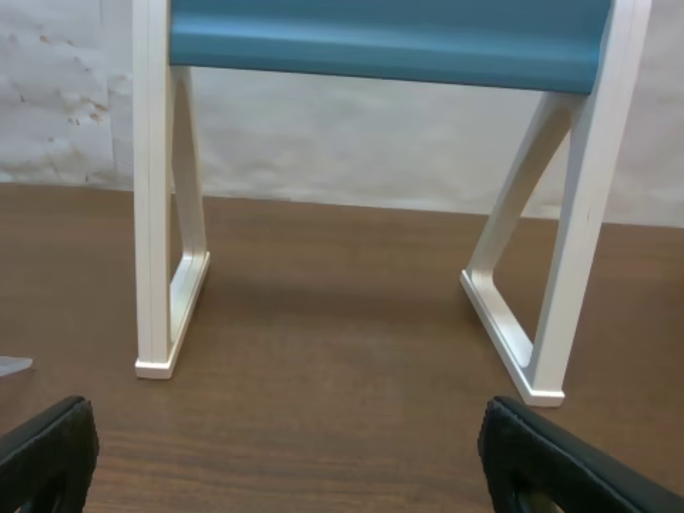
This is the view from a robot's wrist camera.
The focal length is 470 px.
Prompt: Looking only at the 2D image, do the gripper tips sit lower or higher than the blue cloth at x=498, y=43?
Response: In the 2D image, the gripper tips appear lower than the blue cloth at x=498, y=43.

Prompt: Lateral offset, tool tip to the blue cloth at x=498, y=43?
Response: Should be 120 mm to the right.

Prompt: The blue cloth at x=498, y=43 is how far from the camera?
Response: It's about 275 mm away.

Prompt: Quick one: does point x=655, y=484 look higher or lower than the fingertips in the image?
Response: Point x=655, y=484 is lower in the image.

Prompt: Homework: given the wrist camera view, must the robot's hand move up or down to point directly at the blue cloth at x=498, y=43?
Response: Up, in the image.

